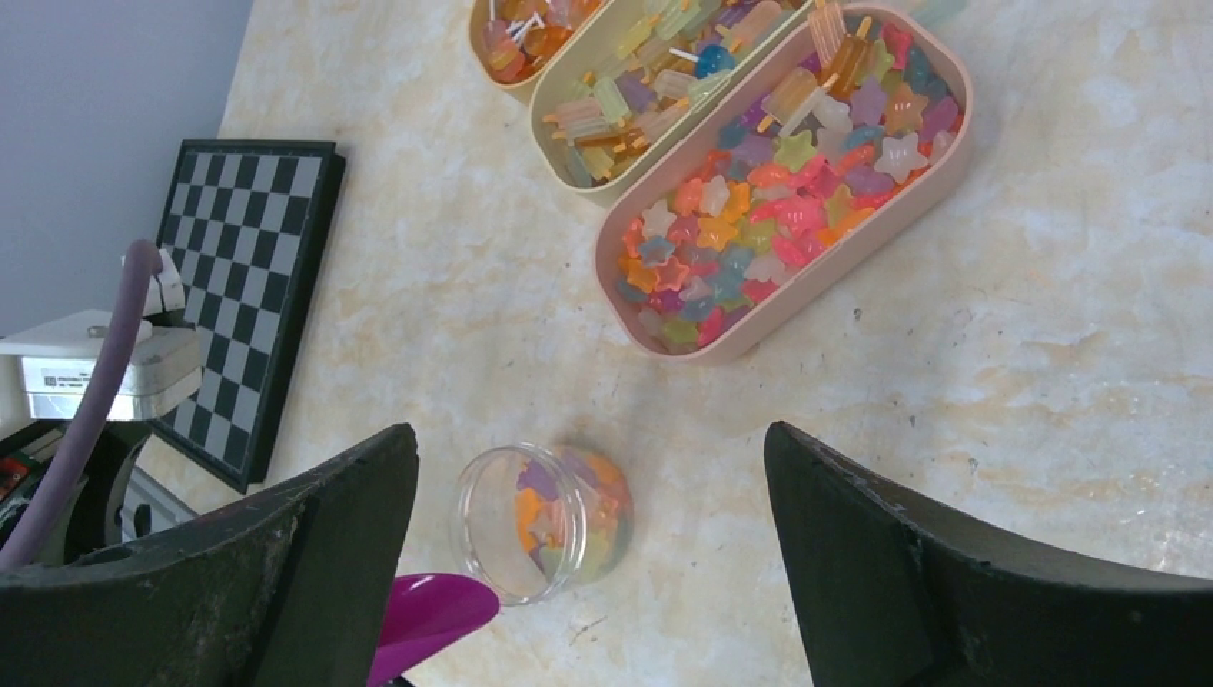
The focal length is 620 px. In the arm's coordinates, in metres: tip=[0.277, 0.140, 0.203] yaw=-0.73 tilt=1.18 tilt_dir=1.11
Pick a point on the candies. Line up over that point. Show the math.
Candies: at (780, 188)
Where the gripper would land: (801, 465)
Offset right in the picture ~ 0.005 m, after correcting for the viewing angle (in raw pixels, the point is left of the landing spot)
Offset up in the picture ~ 0.137 m
Picture right, in the arm's axes = (cos(yaw), sin(yaw)) = (cos(-0.73), sin(-0.73)) = (0.745, -0.667)
Picture up, in the arm's axes = (-sin(yaw), cos(yaw)) = (0.667, 0.745)
Move = offset right * picture right + offset up * picture up = 0.005 * (0.745, -0.667) + 0.137 * (0.667, 0.745) = (0.095, 0.099) m
Target = tip + move = (0.277, 0.140) + (0.095, 0.099) = (0.372, 0.239) m
Length of the move = sqrt(0.095**2 + 0.099**2) = 0.137 m
Lined up already (within 0.02 m)? 0.137 >= 0.02, so no
